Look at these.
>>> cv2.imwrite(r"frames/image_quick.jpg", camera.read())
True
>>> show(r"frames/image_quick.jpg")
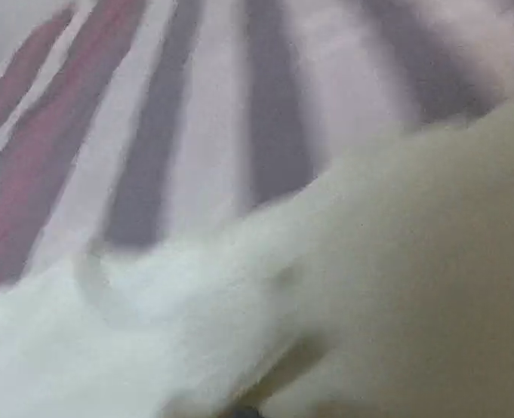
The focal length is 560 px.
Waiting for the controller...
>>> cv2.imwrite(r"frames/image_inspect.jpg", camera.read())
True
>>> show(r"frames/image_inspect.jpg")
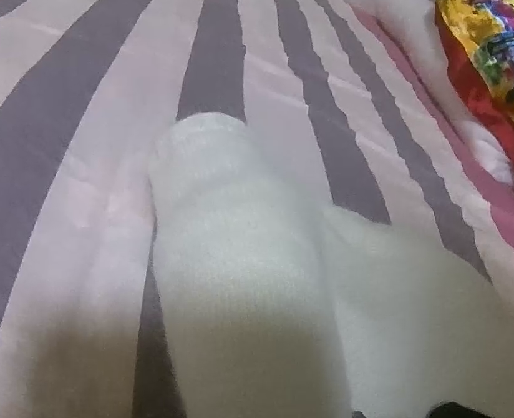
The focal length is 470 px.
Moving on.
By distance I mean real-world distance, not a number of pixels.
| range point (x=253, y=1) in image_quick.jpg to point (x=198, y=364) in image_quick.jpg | 17.6 in |
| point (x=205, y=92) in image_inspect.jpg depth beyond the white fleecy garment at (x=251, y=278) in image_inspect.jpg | 7.6 in |
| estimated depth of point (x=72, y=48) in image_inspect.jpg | 12.6 in |
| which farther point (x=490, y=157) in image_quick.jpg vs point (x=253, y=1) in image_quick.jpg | point (x=253, y=1) in image_quick.jpg |
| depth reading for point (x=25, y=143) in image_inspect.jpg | 8.8 in |
